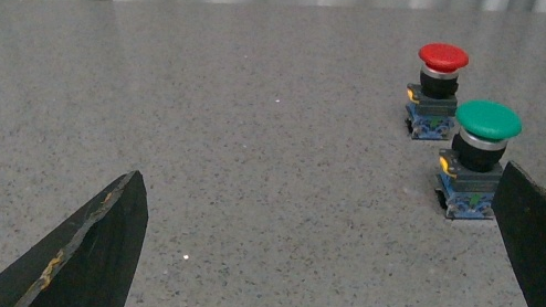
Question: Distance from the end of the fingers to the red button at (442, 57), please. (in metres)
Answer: 0.272 m

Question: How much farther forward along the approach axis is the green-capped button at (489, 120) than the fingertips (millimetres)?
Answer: 143 mm

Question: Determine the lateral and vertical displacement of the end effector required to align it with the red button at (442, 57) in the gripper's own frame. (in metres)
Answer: 0.122 m to the right, 0.080 m down

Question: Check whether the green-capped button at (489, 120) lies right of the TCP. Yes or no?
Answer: yes

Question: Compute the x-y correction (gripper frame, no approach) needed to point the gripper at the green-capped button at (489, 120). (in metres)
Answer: 0.121 m to the right, 0.080 m down

